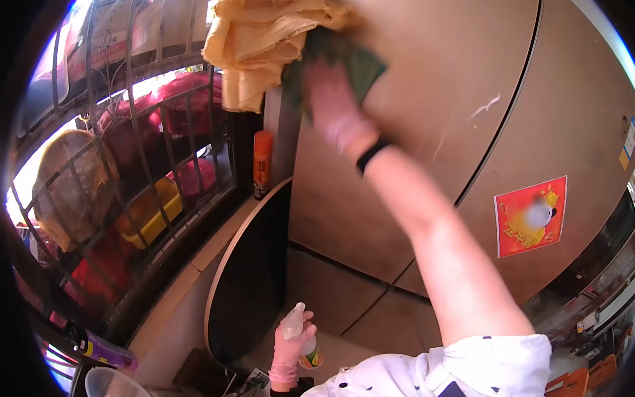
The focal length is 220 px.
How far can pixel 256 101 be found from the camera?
1.134 feet

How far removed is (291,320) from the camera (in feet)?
1.302

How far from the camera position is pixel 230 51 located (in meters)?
0.255

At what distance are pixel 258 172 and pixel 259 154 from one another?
2.72 inches

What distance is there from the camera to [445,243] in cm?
21.8

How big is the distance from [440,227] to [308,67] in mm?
362

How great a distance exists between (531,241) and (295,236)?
0.707 meters

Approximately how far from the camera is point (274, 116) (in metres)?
0.714

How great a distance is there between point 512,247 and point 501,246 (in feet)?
0.110

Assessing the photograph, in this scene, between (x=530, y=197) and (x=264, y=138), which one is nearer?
(x=530, y=197)

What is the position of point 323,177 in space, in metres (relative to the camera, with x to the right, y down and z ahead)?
(0.015, -0.053, 0.541)

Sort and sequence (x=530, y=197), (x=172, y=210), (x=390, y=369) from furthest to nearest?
(x=172, y=210), (x=530, y=197), (x=390, y=369)

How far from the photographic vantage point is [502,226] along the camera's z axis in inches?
14.36

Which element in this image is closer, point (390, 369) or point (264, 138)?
point (390, 369)

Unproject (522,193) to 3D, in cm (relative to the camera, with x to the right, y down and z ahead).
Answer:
(43.3, -1.5, 30.3)

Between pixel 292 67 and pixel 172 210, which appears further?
pixel 172 210

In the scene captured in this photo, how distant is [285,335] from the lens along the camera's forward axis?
14.64 inches

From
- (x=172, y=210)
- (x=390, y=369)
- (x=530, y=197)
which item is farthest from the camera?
(x=172, y=210)

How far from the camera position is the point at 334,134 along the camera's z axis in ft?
1.144

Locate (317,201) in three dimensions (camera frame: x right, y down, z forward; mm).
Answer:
(1, 8, 595)

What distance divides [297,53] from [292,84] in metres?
0.137

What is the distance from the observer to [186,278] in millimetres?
536

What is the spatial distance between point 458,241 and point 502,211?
0.925 feet
